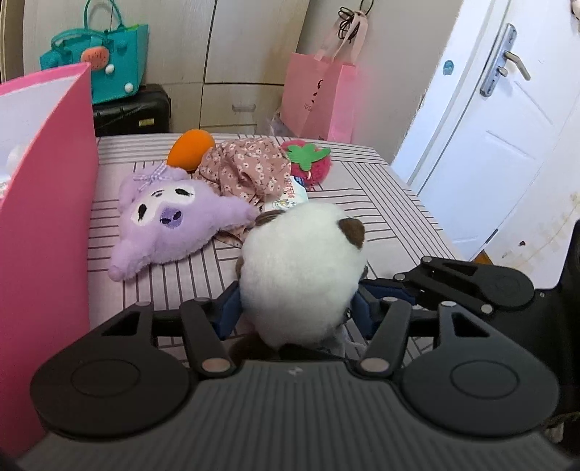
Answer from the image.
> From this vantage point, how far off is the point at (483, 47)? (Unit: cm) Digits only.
39.1
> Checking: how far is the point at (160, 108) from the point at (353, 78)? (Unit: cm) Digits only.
54.3
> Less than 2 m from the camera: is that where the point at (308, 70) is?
Yes
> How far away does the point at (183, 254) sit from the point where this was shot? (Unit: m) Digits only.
0.173
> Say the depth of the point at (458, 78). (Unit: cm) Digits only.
44.9
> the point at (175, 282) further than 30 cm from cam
No
